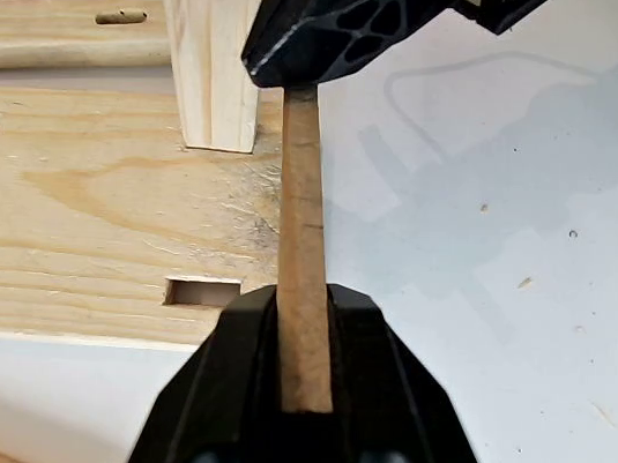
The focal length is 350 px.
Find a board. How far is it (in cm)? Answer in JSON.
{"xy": [74, 223], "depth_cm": 17.2}
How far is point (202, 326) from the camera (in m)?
0.162
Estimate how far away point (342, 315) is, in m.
0.076
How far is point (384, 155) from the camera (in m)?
0.206
